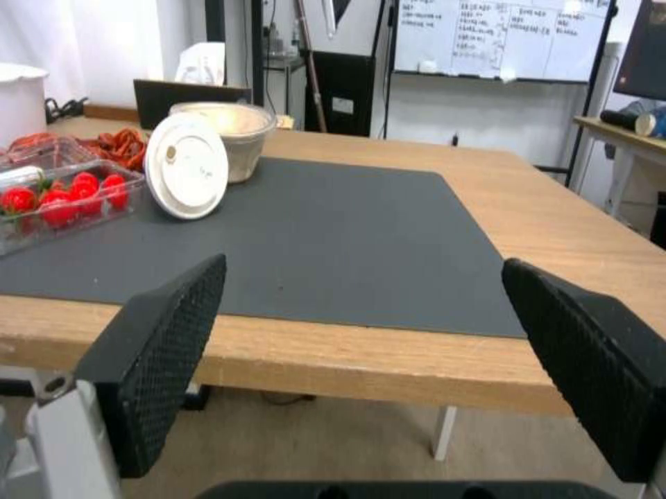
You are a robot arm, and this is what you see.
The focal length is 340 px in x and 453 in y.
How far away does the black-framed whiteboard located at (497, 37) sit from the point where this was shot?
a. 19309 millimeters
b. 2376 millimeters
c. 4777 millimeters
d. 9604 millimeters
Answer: b. 2376 millimeters
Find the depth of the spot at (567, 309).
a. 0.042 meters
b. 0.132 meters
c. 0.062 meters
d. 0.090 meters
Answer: d. 0.090 meters
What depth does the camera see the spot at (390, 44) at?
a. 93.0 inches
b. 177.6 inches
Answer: a. 93.0 inches
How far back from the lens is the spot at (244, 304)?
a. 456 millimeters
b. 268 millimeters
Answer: b. 268 millimeters
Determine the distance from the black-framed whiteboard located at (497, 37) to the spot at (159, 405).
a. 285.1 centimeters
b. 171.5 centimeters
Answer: a. 285.1 centimeters
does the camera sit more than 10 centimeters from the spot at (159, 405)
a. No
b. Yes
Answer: a. No
